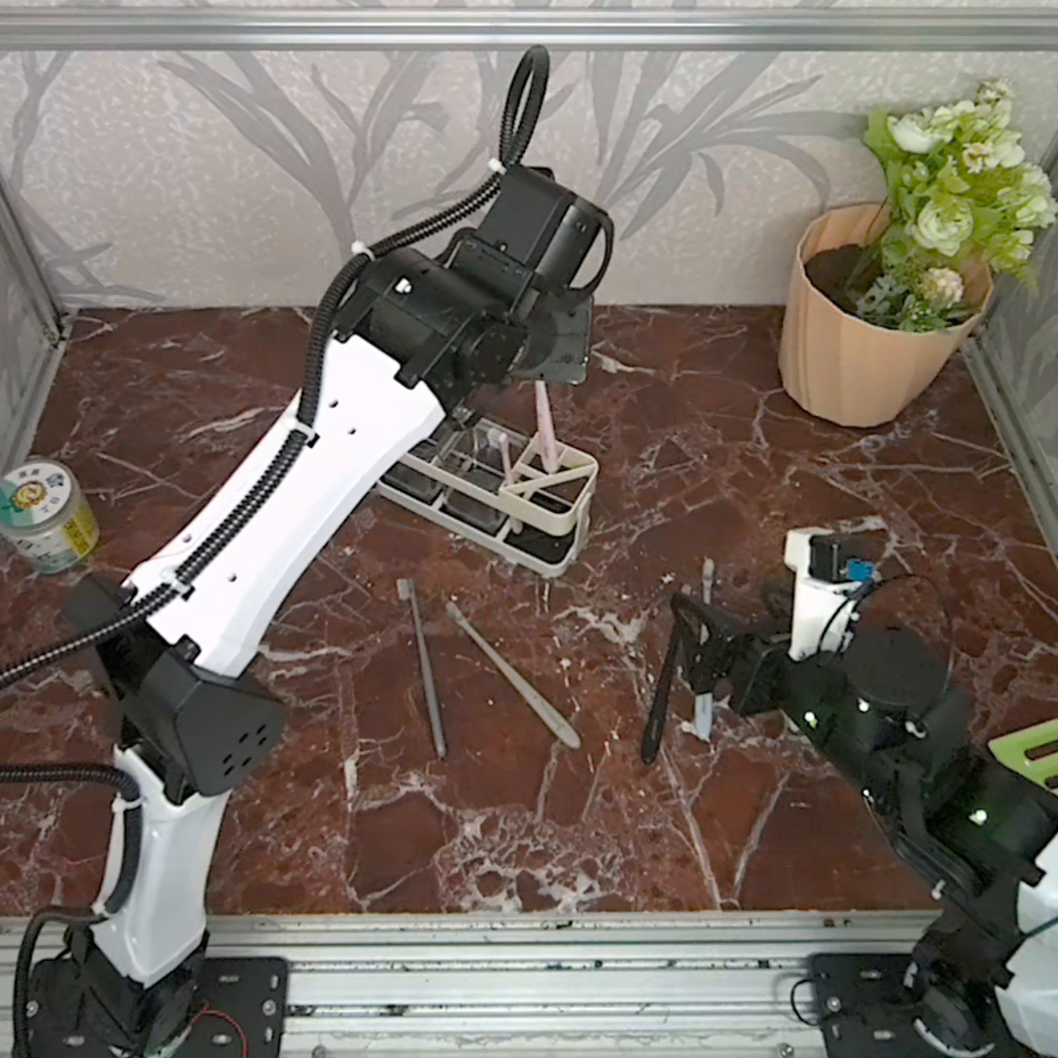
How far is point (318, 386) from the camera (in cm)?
50.8
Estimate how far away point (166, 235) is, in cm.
118.0
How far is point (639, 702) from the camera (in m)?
0.91
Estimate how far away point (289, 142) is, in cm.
108.8
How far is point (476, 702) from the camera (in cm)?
91.0
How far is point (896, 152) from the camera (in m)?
0.99
